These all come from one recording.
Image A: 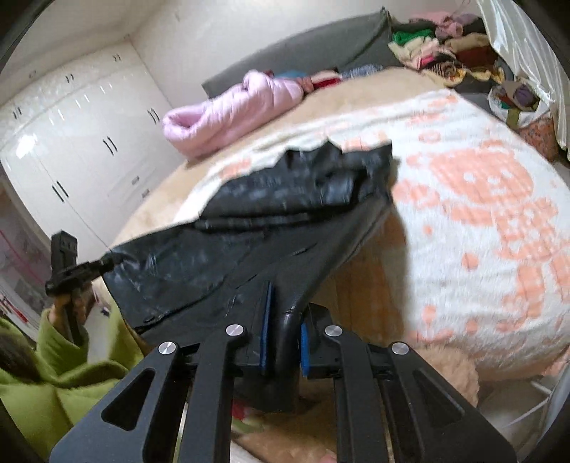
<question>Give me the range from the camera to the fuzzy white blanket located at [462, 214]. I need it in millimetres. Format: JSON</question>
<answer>{"value_mm": 232}</answer>
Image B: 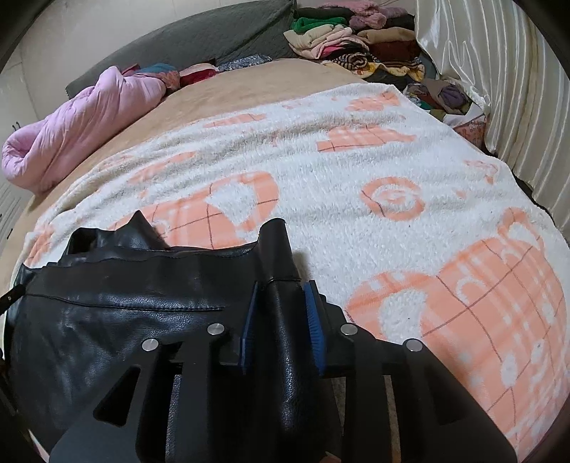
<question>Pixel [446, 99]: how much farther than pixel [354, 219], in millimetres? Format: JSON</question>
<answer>{"value_mm": 578}</answer>
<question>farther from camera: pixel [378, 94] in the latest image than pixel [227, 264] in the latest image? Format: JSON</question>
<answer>{"value": true}</answer>
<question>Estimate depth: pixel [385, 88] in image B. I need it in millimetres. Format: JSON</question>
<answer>{"value_mm": 367}</answer>
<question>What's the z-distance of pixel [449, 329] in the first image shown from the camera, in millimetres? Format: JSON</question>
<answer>{"value_mm": 160}</answer>
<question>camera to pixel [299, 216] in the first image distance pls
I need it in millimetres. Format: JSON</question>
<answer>{"value_mm": 352}</answer>
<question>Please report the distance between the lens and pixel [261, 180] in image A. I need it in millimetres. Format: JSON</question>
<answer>{"value_mm": 466}</answer>
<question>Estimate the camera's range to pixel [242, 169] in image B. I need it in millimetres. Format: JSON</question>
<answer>{"value_mm": 234}</answer>
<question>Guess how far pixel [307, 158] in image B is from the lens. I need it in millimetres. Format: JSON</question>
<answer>{"value_mm": 232}</answer>
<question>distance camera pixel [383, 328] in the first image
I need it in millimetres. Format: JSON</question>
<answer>{"value_mm": 199}</answer>
